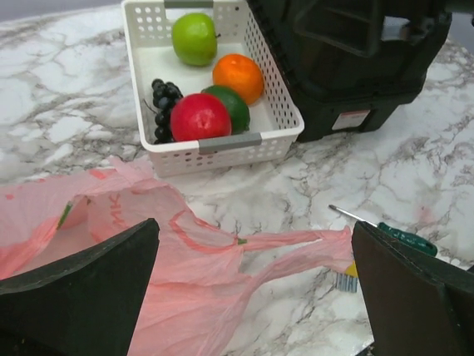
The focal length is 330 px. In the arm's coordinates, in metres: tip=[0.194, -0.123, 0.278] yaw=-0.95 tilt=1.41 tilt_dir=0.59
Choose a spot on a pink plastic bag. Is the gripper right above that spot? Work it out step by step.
Pink plastic bag: pixel (191, 276)
Spot straight below the gripper: (228, 307)
Error right in the picture ≈ -0.037 m
Error up in the picture ≈ 0.030 m
Picture right, in the arm's axes = (cos(yaw), sin(yaw)) = (cos(-0.95), sin(-0.95)) = (0.582, -0.813)
Picture up, in the arm's axes = (-sin(yaw), cos(yaw)) = (0.813, 0.582)
Move = error right × picture right + error up × picture up = -0.037 × (0.582, -0.813) + 0.030 × (0.813, 0.582) = (0.003, 0.048) m
New position = tip + move = (0.194, -0.123) + (0.003, 0.048) = (0.197, -0.075) m
Length of the move = √(0.003² + 0.048²) = 0.048 m
Lined up (within 0.02 m)? 0.048 ≥ 0.02, so no
